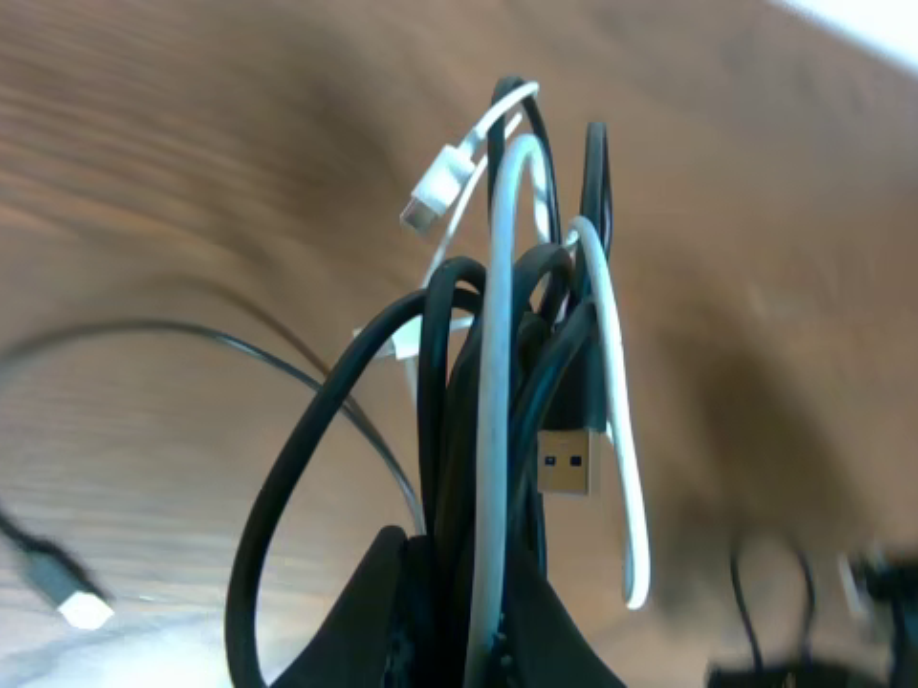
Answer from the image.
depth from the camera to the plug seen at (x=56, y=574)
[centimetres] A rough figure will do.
28 cm
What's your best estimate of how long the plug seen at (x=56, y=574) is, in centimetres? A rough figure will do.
5 cm
